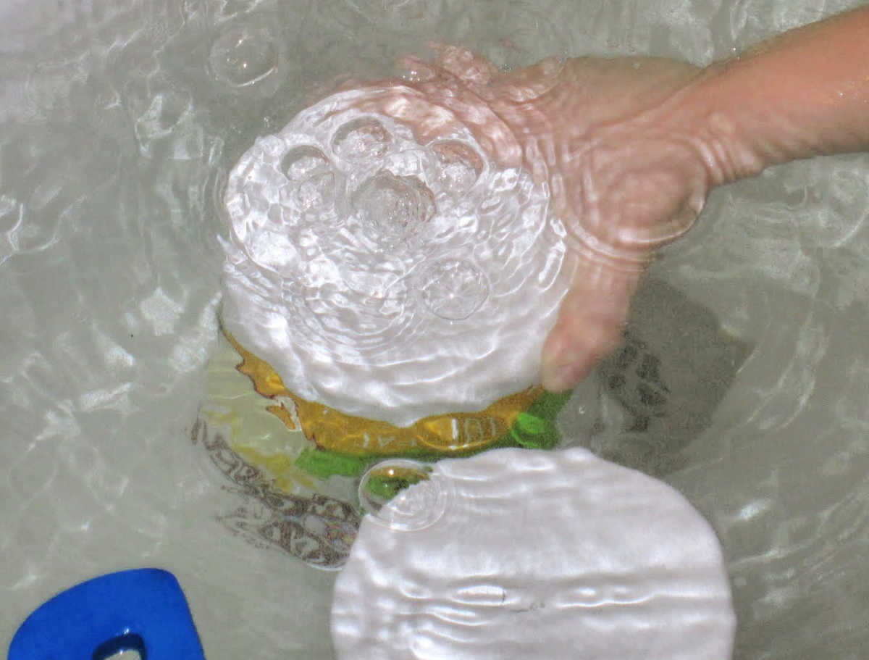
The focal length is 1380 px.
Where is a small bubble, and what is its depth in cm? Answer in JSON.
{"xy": [403, 498], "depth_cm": 41.0}
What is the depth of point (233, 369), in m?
0.427
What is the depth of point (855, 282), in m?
0.460
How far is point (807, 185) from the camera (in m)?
0.468
